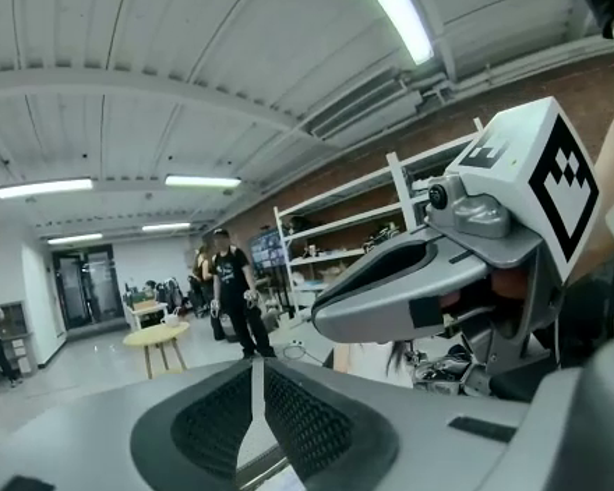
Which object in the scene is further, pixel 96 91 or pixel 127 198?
pixel 127 198

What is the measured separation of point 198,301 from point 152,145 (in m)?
3.756

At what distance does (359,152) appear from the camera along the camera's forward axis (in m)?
3.379

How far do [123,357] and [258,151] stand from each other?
4.142 meters

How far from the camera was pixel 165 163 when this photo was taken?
2631 mm

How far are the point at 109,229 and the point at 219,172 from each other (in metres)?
3.017

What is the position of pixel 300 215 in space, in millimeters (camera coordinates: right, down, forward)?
(-104, -536, 3786)

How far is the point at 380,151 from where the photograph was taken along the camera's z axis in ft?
10.397

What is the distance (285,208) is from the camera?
4266 millimetres

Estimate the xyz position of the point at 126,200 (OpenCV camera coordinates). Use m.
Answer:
(-3.405, -0.934, 3.087)

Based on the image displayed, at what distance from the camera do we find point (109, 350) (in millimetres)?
2548

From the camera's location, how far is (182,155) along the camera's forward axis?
2.625 metres

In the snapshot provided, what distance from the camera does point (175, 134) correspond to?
2.132 meters

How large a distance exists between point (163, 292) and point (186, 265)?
1613 mm

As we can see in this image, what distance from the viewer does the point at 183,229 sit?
497.5 cm

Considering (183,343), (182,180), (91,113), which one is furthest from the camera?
(183,343)

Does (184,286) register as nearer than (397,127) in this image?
No

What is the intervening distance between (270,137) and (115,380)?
4052 millimetres

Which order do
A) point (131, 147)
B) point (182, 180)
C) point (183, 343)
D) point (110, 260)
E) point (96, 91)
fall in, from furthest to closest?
point (110, 260), point (183, 343), point (182, 180), point (131, 147), point (96, 91)

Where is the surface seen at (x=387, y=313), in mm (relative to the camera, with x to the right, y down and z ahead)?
(41, 33, 104)

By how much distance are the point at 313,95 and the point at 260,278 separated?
3.514m

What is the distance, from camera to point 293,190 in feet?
13.663
